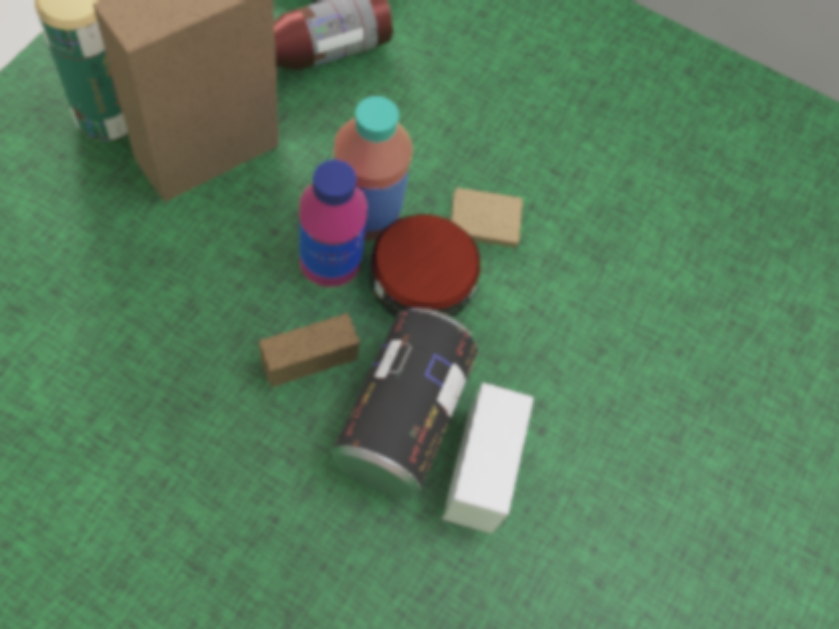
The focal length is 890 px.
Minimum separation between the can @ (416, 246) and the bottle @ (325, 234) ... 8 mm
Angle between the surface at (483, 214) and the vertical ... 90 degrees
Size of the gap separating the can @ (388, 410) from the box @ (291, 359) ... 16 mm
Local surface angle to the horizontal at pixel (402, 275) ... 0 degrees
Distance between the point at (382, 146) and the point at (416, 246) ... 87 mm
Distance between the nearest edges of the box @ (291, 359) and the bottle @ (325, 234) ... 40 mm
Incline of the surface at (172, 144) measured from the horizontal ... 90 degrees
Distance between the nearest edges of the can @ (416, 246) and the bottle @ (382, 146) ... 6 mm
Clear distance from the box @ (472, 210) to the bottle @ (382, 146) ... 42 mm
